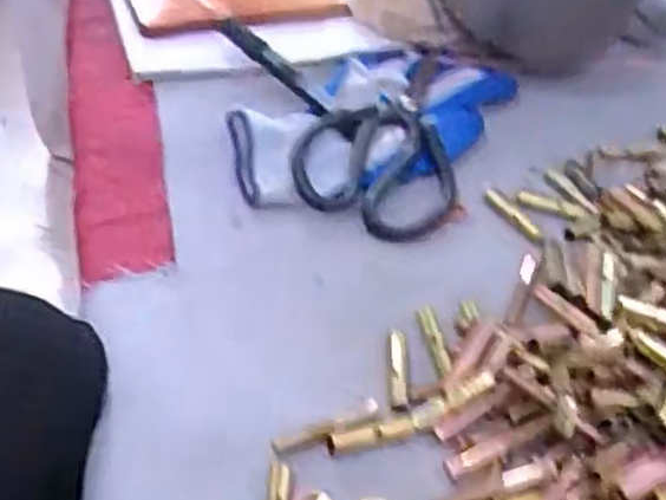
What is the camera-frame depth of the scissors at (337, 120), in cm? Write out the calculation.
Opposite edges: (220, 23), (447, 218)
Actual size parallel to the image plane ≈ 19.3 cm
Size in pixels = √((447 - 220)² + (218 - 23)²) = 299 px
Focal length ≈ 870 px
Depth = focal length × actual size / size in pixels = 870 × 19.3 / 299 = 56.2 cm
